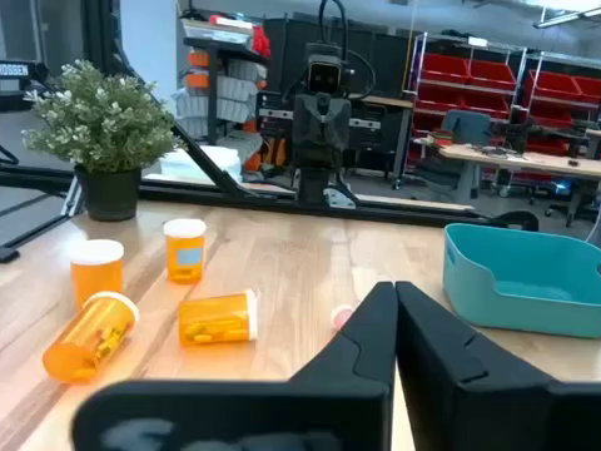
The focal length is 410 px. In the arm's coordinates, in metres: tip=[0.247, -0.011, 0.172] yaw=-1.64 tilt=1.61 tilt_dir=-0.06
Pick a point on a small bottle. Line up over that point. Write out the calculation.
Small bottle: at (93, 336)
Spot straight below the gripper: below the picture
Gap right in the picture ≈ -0.195 m
Gap up in the picture ≈ 0.170 m
Picture right, in the arm's axes = (cos(yaw), sin(yaw)) = (cos(-1.64), sin(-1.64)) = (-0.069, -0.998)
Picture up, in the arm's axes = (-sin(yaw), cos(yaw)) = (0.998, -0.069)
Move = gap right · picture right + gap up · picture up = -0.195 · (-0.069, -0.998) + 0.170 · (0.998, -0.069) = (0.183, 0.183) m
New position = tip + move = (0.247, -0.011) + (0.183, 0.183) = (0.430, 0.172) m
Distance to move = √(0.183² + 0.183²) = 0.259 m
Lined up to begin with (within 0.02 m)? 0.259 ≥ 0.02, so no
